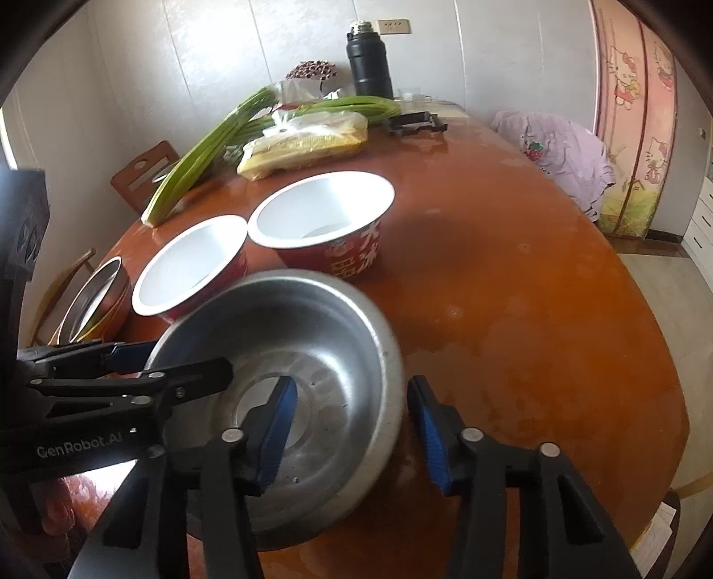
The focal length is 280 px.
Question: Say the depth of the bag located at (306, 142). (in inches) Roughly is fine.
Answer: About 14 inches.

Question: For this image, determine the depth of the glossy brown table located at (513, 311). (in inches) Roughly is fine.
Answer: About 6 inches from the camera.

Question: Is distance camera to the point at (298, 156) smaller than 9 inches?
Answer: no

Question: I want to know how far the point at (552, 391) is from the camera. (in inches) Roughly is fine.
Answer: Depth: 5 inches.

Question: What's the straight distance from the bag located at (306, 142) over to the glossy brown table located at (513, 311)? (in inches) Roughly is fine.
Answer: I'd say 14 inches.

